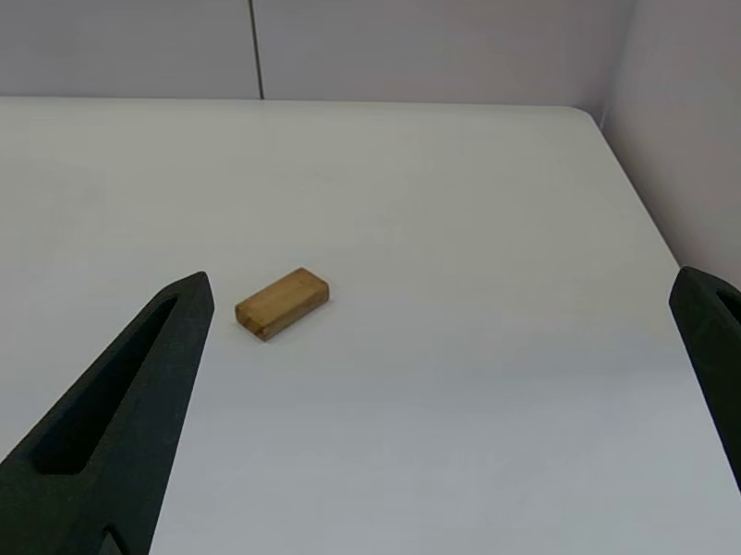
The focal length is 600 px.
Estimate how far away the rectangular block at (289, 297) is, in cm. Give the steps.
Real size ≈ 6.3 cm
Opposite edges: (244, 327), (321, 277)
Size in pixels = sqrt((321 - 244)^2 + (327 - 277)^2) = 92 px
Depth = focal length * real size / size in pixels = 600 * 6.3 / 92 = 41.1 cm
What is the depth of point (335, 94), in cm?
67.7
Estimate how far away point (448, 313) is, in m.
0.409
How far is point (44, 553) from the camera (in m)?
0.064
